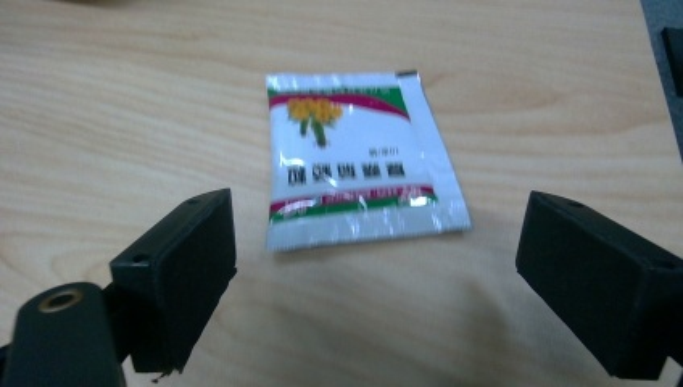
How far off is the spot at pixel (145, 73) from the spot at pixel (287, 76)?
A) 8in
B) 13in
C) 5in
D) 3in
D)
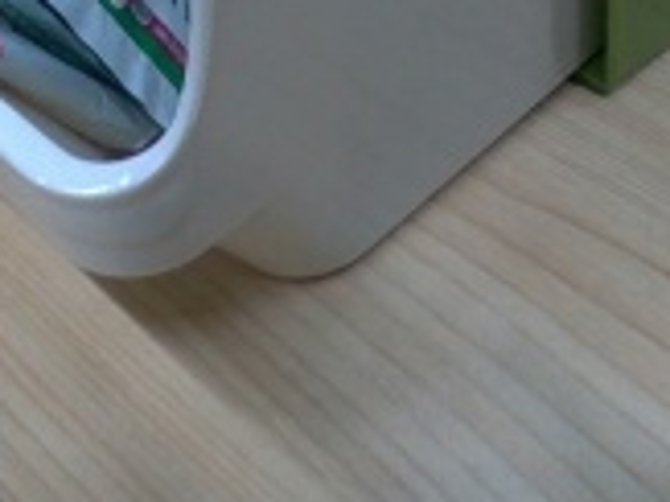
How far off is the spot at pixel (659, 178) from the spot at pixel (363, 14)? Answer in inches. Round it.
4in
